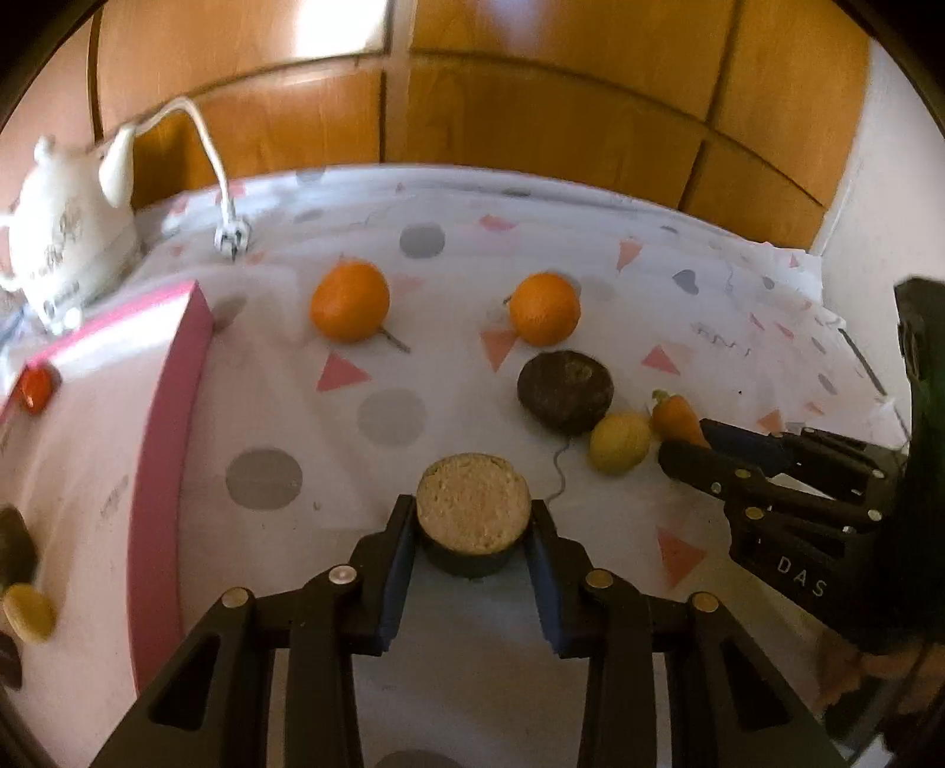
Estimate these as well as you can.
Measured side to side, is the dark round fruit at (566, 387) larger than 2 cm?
yes
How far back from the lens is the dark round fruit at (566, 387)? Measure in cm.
Around 14.4 cm.
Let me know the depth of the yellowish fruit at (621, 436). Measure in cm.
The camera is 13.3 cm from the yellowish fruit at (621, 436).
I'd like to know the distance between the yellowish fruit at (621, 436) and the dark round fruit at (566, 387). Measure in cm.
It's about 3.0 cm.
